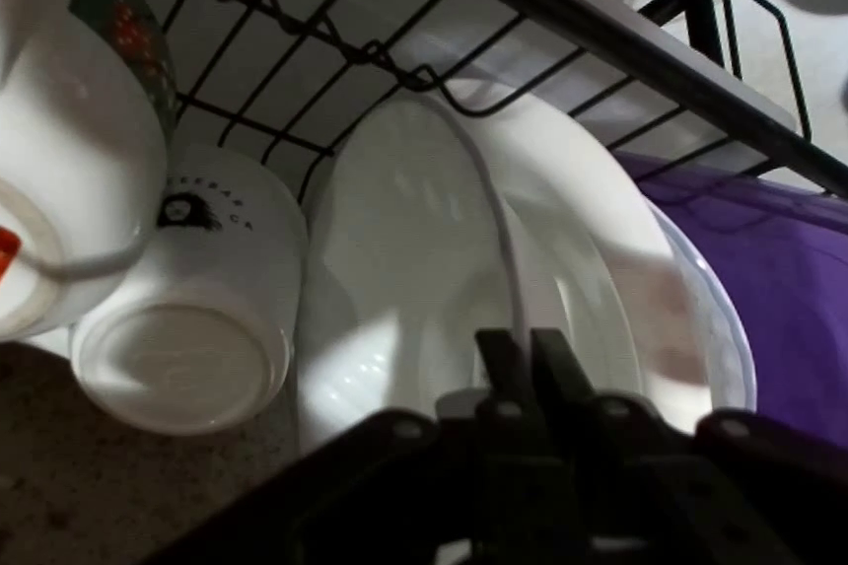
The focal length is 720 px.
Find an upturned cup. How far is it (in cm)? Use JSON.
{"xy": [213, 265], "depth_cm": 25.7}
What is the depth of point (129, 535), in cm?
34.1
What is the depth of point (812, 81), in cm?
57.0
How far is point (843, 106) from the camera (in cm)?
58.0
